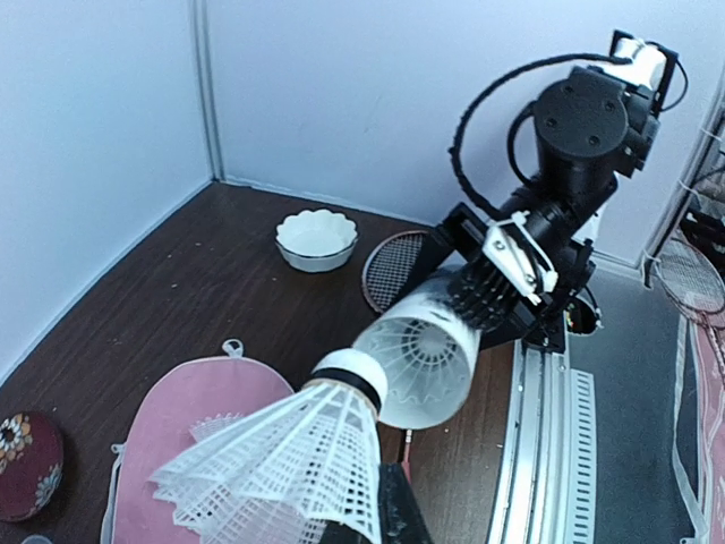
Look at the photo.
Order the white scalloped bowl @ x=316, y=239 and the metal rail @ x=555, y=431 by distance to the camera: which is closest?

the metal rail

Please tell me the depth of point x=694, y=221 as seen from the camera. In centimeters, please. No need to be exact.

87 centimeters

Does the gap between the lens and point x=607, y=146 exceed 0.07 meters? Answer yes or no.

yes

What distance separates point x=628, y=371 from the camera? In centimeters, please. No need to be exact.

49 centimeters

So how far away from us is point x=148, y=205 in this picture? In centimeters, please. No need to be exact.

70 centimeters

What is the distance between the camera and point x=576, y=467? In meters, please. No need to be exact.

0.38 meters

